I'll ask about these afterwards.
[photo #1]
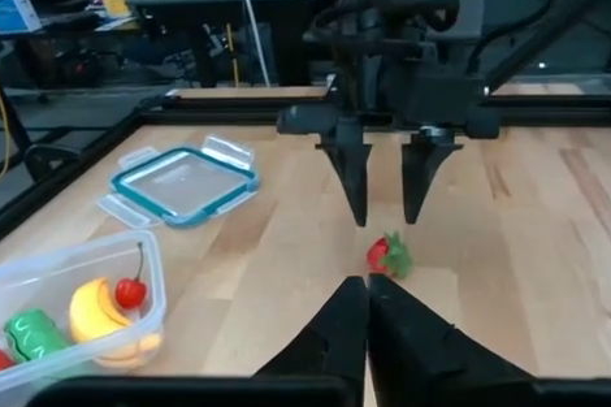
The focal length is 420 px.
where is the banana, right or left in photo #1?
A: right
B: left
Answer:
B
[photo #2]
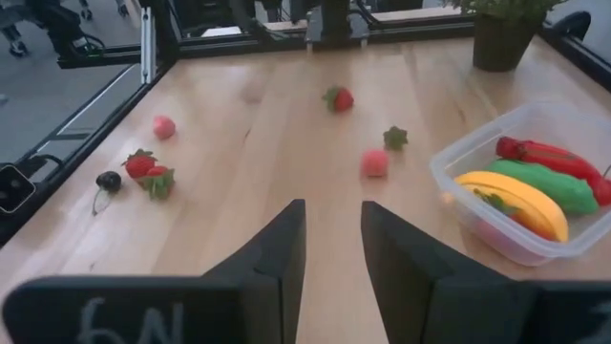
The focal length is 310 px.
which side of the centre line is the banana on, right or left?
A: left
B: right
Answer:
B
